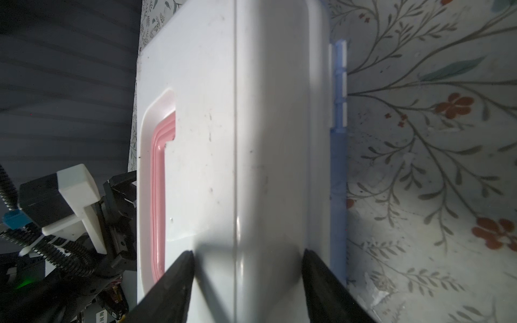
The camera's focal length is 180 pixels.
TCP lateral offset to the pink handle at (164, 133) = left: 5.5 cm
the pink handle offset from the gripper tips along pointing direction = 5.4 cm
Image-frame vertical shift to point the gripper at the pink handle = up
